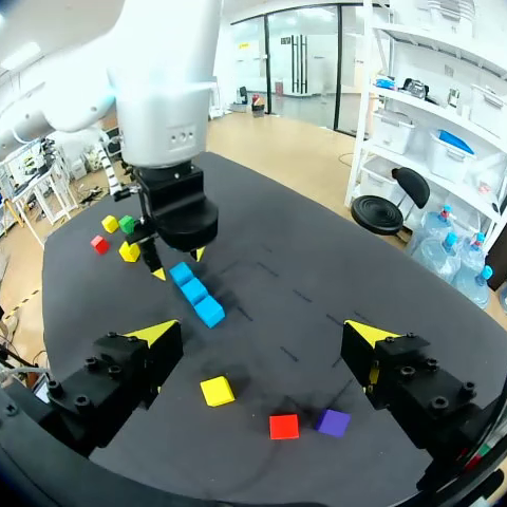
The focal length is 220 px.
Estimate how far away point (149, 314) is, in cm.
31.6
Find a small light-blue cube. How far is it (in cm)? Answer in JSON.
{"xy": [207, 308], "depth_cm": 29.5}
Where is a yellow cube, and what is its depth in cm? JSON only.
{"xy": [217, 391], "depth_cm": 21.4}
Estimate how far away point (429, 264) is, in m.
0.877
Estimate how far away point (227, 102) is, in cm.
374.5
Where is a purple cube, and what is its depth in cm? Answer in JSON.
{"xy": [332, 423], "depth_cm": 18.3}
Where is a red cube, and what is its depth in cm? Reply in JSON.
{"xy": [282, 425], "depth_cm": 18.6}
